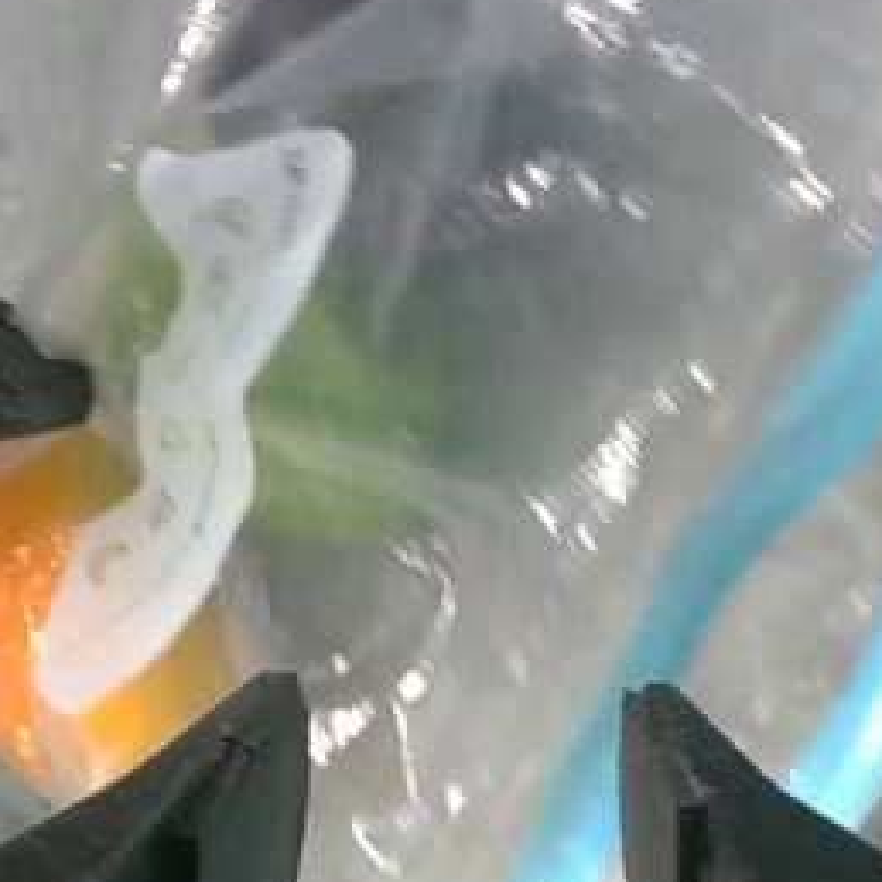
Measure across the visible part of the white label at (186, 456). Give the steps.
Physical size ≈ 9.7 cm
Opposite edges: (143, 669), (250, 146)
Size in the image = sqrt((250 - 143)^2 + (669 - 146)^2) = 534 px
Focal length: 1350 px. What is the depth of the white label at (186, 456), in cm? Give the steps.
Depth = focal length * physical size / size in the image = 1350 * 9.7 / 534 = 24.5 cm
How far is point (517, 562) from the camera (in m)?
0.271
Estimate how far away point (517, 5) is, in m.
0.276
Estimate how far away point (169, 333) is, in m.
0.255
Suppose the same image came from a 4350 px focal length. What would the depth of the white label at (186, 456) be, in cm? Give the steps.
Depth = focal length * physical size / size in the image = 4350 * 9.7 / 534 = 79.0 cm
